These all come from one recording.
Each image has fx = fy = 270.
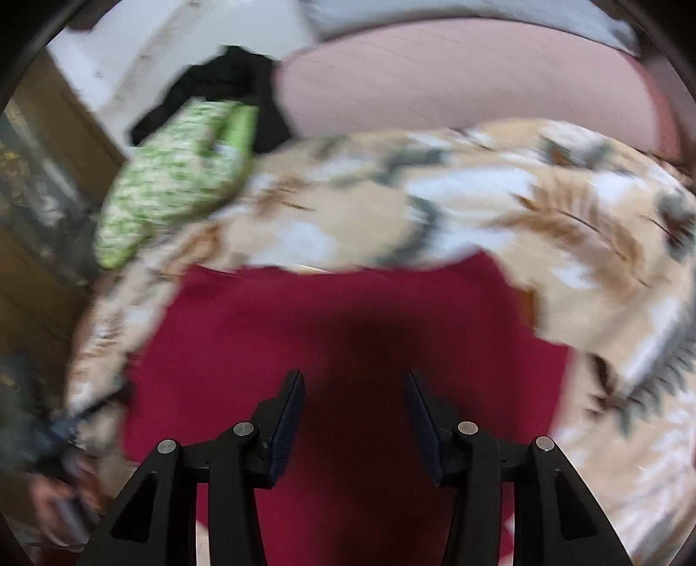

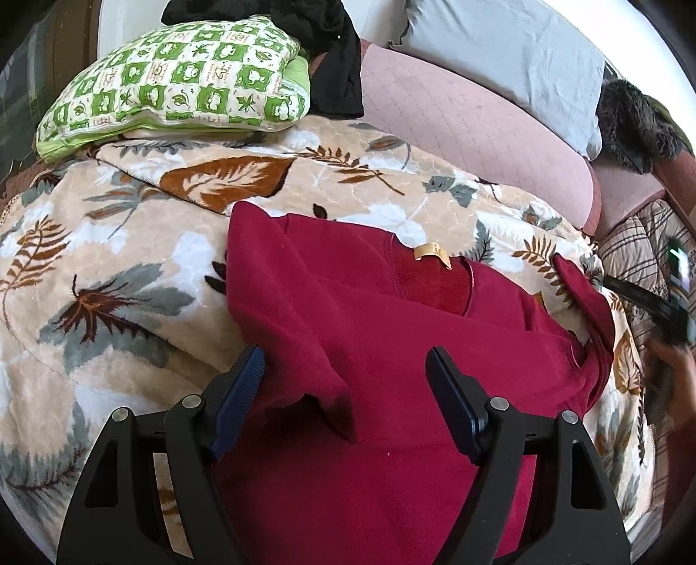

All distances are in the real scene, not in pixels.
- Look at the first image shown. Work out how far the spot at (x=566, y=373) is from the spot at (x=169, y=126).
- 66.6 centimeters.
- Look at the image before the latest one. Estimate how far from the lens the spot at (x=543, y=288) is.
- 17.3 centimeters.
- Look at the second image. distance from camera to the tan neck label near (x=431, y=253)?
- 26.1 centimeters.
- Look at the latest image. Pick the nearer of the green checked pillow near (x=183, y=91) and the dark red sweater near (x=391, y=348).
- The dark red sweater.
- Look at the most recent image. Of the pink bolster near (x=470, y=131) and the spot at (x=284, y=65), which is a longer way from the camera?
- The pink bolster near (x=470, y=131).
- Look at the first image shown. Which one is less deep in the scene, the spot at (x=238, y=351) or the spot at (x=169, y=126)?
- The spot at (x=238, y=351).
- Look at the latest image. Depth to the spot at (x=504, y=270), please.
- 32.1 centimeters.
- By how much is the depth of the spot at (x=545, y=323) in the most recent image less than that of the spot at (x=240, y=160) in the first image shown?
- 10.0 centimeters.
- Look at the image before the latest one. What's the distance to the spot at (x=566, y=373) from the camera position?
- 13.2 centimeters.
